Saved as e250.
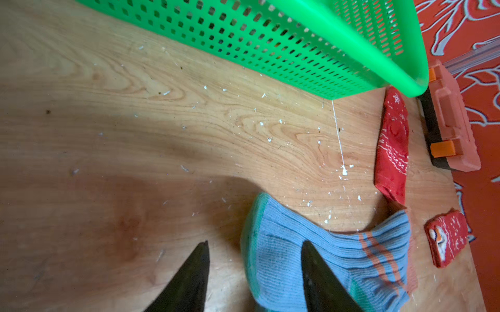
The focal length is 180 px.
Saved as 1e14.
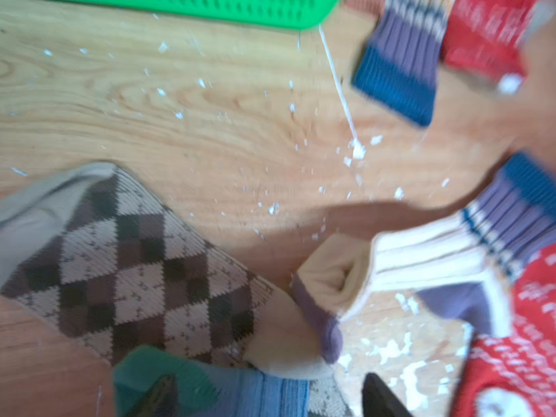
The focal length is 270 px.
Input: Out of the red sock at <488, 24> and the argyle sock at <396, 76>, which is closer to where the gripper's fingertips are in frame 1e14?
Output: The argyle sock.
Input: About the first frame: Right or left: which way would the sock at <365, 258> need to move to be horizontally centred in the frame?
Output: Left.
